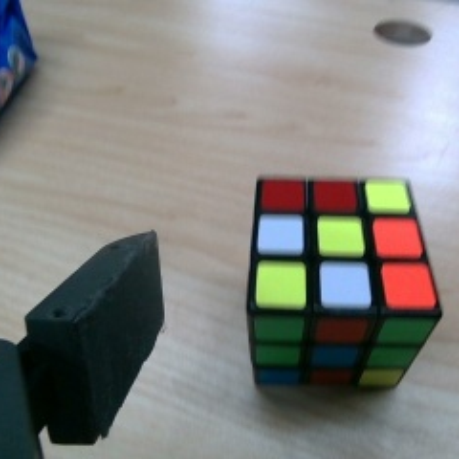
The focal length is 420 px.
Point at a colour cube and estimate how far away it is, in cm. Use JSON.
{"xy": [345, 310], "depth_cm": 11.7}
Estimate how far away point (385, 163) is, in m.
0.246
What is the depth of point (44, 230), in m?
0.206
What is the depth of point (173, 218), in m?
0.212
